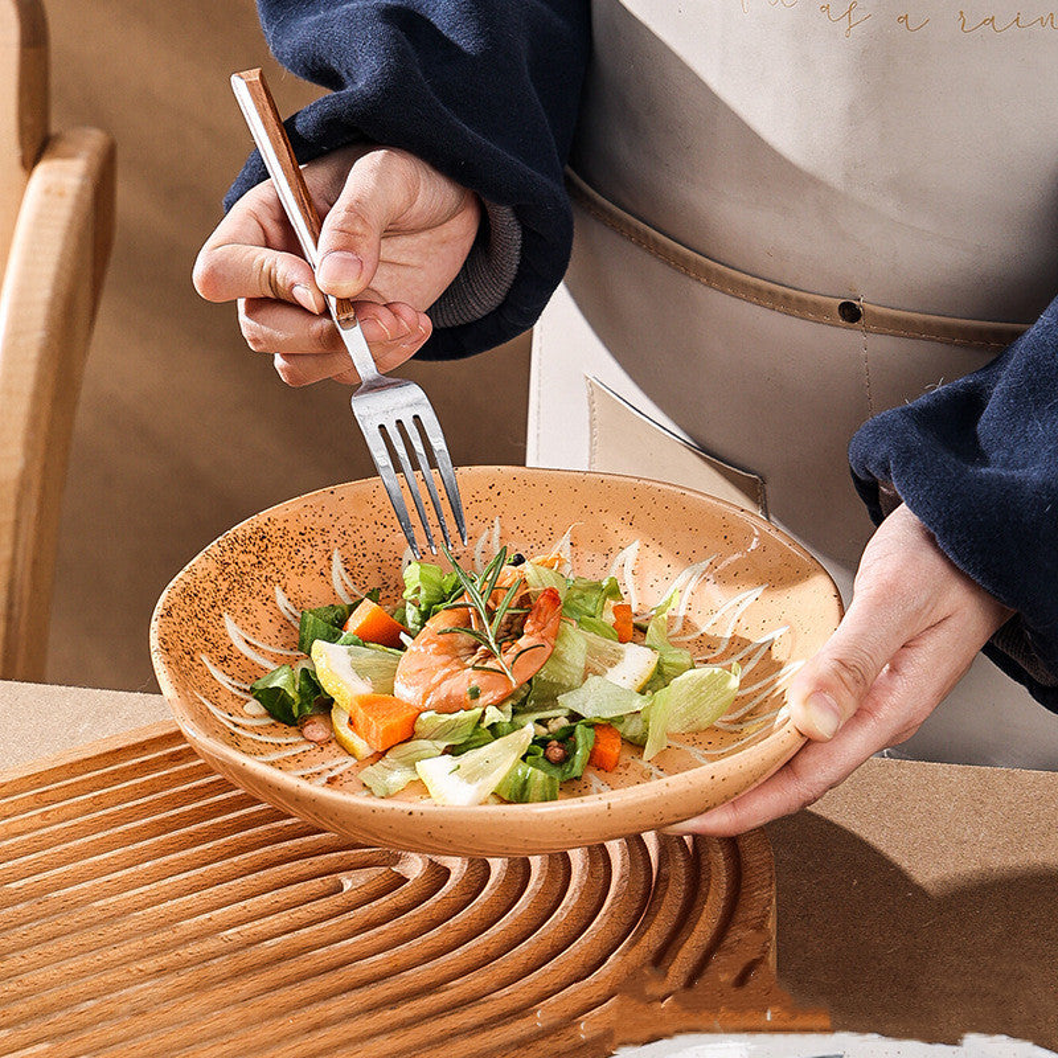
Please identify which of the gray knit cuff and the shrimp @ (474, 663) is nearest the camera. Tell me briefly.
Closer: the shrimp
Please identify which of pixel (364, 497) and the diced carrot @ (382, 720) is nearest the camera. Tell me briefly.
Closer: the diced carrot @ (382, 720)
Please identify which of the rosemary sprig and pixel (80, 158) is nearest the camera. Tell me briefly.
Closer: the rosemary sprig
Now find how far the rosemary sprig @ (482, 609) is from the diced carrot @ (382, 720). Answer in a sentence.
My estimate is 2.1 inches.
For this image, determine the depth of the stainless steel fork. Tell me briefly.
27.7 inches from the camera.
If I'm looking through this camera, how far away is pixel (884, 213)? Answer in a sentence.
I'd estimate 28.3 inches.
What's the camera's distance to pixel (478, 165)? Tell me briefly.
Around 29.3 inches.
